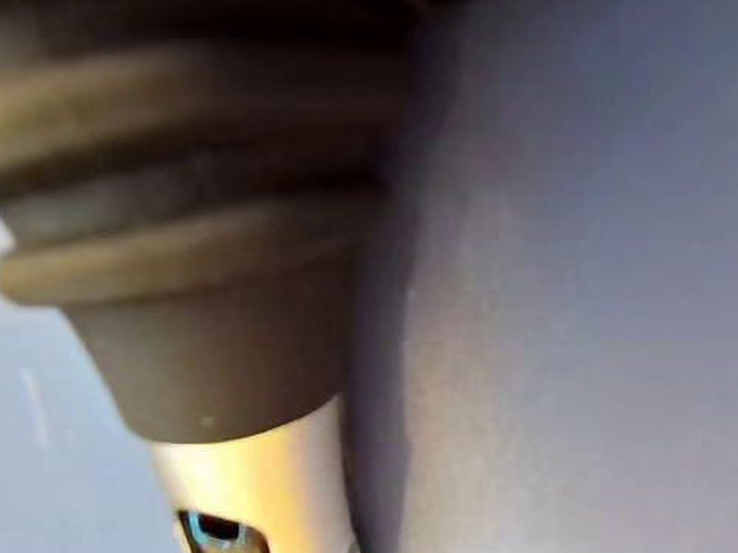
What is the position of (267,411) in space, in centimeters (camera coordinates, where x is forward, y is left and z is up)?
(8.4, 1.8, -2.4)

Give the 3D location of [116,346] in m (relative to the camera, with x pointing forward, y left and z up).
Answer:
(0.092, 0.049, -0.014)

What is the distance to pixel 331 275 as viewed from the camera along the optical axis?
3.45 inches

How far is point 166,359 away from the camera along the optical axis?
9.1cm

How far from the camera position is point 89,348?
89 mm

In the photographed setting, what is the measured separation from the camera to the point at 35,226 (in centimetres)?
9.7

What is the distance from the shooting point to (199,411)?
8.3 centimetres

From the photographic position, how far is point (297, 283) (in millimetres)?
82

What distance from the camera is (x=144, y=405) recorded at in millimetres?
87

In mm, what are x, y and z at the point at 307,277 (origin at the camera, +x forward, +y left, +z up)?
(83, 11, 0)

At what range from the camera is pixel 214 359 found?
85 millimetres

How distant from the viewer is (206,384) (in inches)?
3.27
